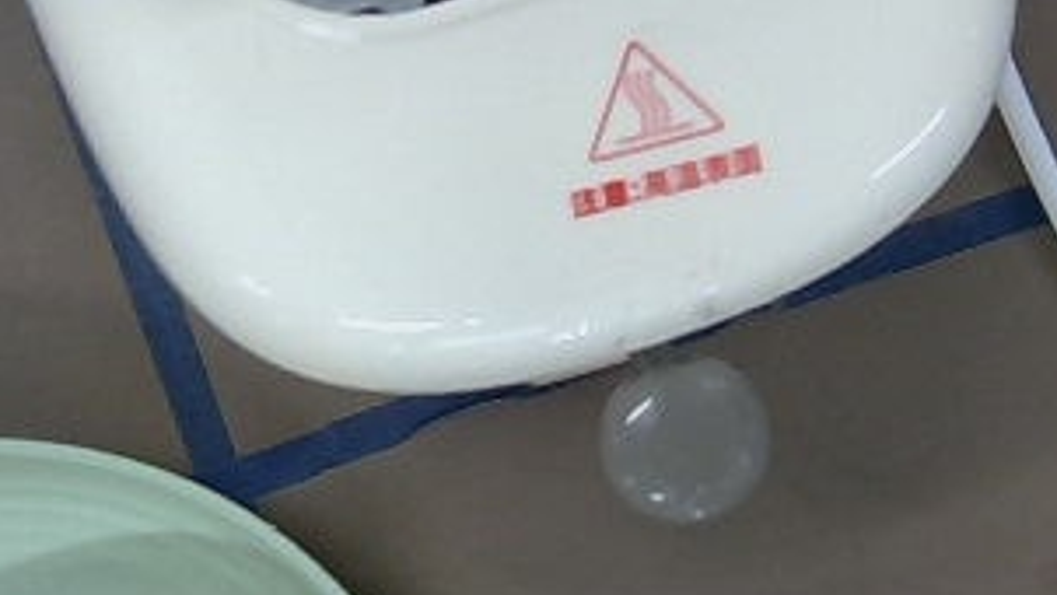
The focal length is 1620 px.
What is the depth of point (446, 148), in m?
0.204
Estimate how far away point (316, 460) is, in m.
0.364
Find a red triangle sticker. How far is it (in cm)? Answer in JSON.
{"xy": [656, 110], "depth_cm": 20.6}
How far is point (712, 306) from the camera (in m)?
0.216
